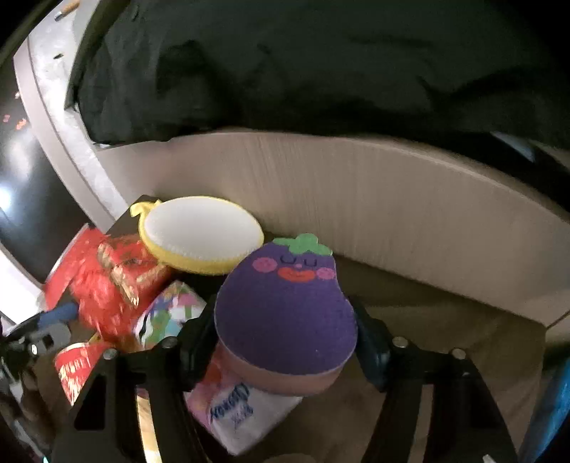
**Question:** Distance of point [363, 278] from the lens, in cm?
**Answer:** 16.1 cm

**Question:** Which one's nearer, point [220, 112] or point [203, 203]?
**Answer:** point [220, 112]

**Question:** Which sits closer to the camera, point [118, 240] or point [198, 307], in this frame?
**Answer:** point [198, 307]

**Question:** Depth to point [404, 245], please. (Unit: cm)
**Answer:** 13.6 cm

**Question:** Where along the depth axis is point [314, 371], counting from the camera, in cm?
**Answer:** 7.0 cm

